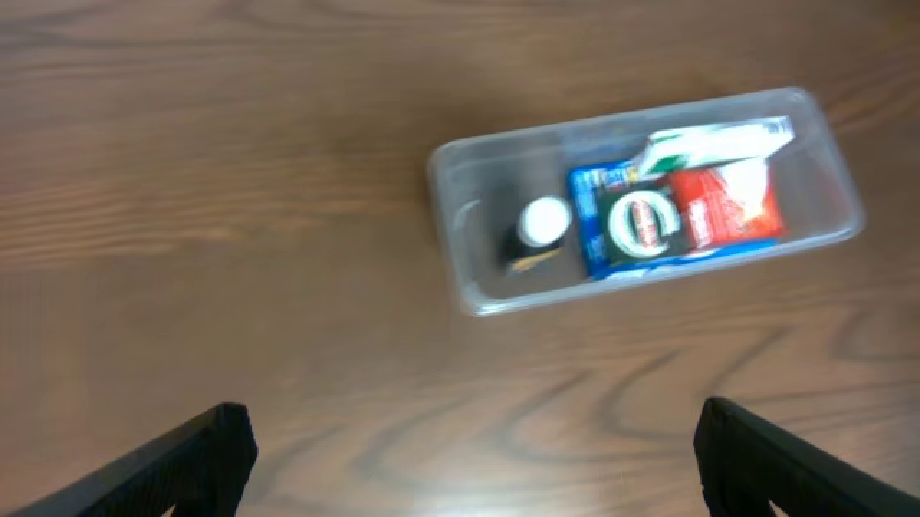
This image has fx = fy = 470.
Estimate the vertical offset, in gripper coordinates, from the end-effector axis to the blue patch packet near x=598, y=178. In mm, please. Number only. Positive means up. -49
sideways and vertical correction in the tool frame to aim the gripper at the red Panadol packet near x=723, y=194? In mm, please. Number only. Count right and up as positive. 217, -50
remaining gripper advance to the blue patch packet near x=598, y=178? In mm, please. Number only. 343
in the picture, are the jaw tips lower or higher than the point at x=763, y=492 higher
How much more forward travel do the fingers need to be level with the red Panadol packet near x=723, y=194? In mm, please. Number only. 303
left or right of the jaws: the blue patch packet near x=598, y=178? right
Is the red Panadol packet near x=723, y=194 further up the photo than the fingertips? yes
